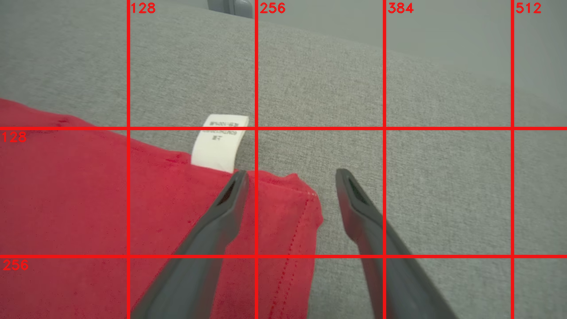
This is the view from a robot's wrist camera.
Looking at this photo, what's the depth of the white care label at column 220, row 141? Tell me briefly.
Estimated at 0.119 m.

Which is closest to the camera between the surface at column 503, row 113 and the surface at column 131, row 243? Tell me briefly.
The surface at column 131, row 243, I think.

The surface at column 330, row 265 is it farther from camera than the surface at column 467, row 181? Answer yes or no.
no

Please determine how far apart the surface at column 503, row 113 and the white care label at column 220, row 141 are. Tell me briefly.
About 0.264 m.

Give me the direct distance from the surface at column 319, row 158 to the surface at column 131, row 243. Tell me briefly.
It comes to 0.117 m.

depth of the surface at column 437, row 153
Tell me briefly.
I'd say 0.165 m.

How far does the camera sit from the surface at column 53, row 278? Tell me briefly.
Approximately 0.095 m.

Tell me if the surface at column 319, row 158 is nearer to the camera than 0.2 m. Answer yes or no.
yes

